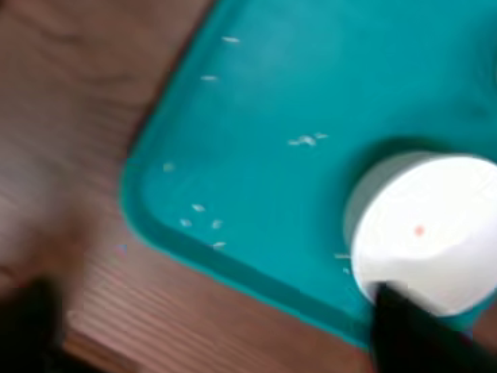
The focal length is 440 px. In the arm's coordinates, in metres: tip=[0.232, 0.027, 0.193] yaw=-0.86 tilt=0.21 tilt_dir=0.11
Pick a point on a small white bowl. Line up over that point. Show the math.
Small white bowl: pixel (436, 210)
Spot straight below the gripper: (177, 110)
Offset right in the image ≈ 0.191 m
Offset up in the image ≈ -0.076 m
Image right, in the arm's axes = (cos(yaw), sin(yaw)) = (cos(-0.86), sin(-0.86)) = (0.652, -0.758)
Image up, in the arm's axes = (-sin(yaw), cos(yaw)) = (0.758, 0.652)
Move = offset right · image right + offset up · image up = 0.191 · (0.652, -0.758) + (-0.076) · (0.758, 0.652) = (0.067, -0.194) m
New position = tip + move = (0.232, 0.027) + (0.067, -0.194) = (0.299, -0.167) m
Distance to move = √(0.067² + (-0.194)²) = 0.205 m
Already lined up (within 0.02 m)? 0.205 ≥ 0.02, so no
